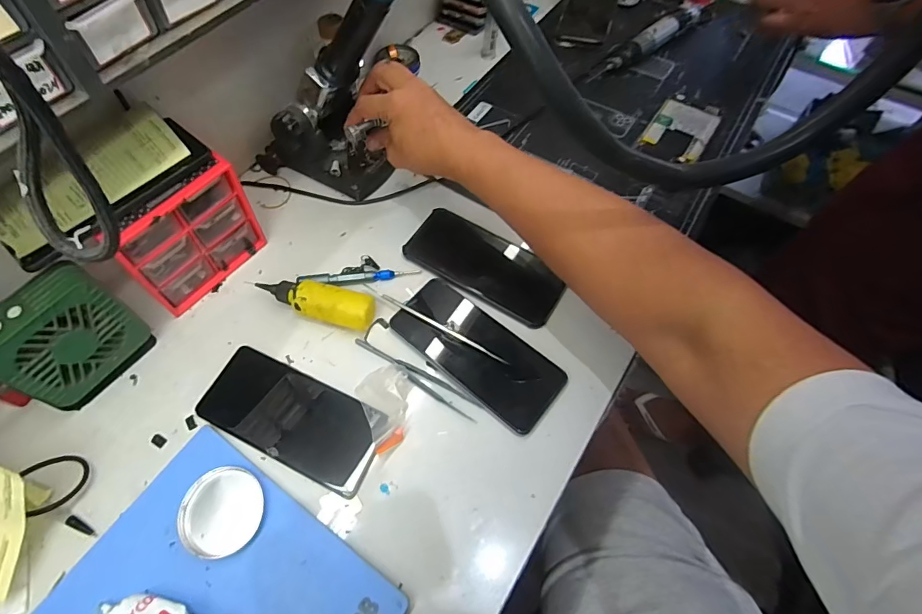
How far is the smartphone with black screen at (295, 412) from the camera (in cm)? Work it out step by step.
Edge pixels: (218, 375), (371, 461)
Actual span across the line of sight ≈ 15.6 cm
Span in pixels = √((371 − 218)² + (461 − 375)²) = 176 px
Focal length ≈ 450 px
Depth = focal length × actual span ÷ span in pixels = 450 × 15.6 ÷ 176 = 39.9 cm
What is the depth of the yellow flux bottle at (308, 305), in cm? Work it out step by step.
Edge pixels: (256, 284), (374, 316)
Actual span across the line of sight ≈ 12.2 cm
Span in pixels = √((374 − 256)² + (316 − 284)²) = 122 px
Depth = focal length × actual span ÷ span in pixels = 450 × 12.2 ÷ 122 = 45.0 cm
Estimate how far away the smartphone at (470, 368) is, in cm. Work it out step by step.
Edge pixels: (409, 299), (549, 408)
Actual span across the line of sight ≈ 16.7 cm
Span in pixels = √((549 − 409)² + (408 − 299)²) = 177 px
Depth = focal length × actual span ÷ span in pixels = 450 × 16.7 ÷ 177 = 42.5 cm
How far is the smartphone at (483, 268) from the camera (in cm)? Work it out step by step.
Edge pixels: (418, 228), (557, 304)
Actual span across the line of sight ≈ 16.8 cm
Span in pixels = √((557 − 418)² + (304 − 228)²) = 158 px
Depth = focal length × actual span ÷ span in pixels = 450 × 16.8 ÷ 158 = 47.8 cm
